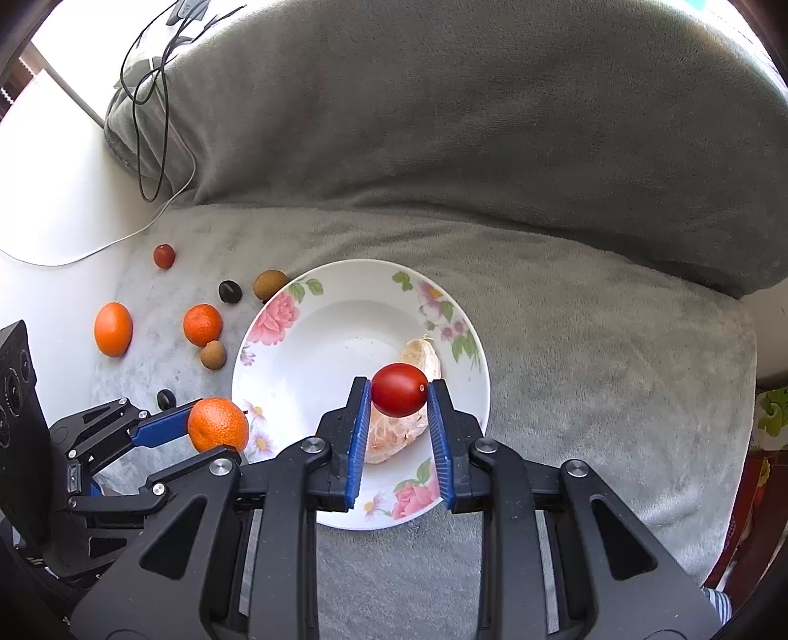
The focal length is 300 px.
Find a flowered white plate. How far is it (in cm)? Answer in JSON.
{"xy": [345, 318], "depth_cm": 21.8}
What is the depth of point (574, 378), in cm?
17.4
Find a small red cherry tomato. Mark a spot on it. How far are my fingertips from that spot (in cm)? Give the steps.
Where the fingertips would meet: pixel (398, 394), depth ≈ 12.9 cm
Small red cherry tomato: pixel (398, 385), depth ≈ 12.0 cm
Forward = object depth - fingertip depth = 12.0 - 12.9 = -0.9 cm
Right of the fingertips ≈ 0.0 cm
Down from the fingertips ≈ -0.6 cm
Straight-line distance = sqrt(forward^2 + right^2 + down^2) = sqrt((-0.9)^2 + 0.0^2 + (-0.6)^2) = 1.1 cm
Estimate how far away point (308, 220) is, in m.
0.269
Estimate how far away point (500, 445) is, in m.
0.078
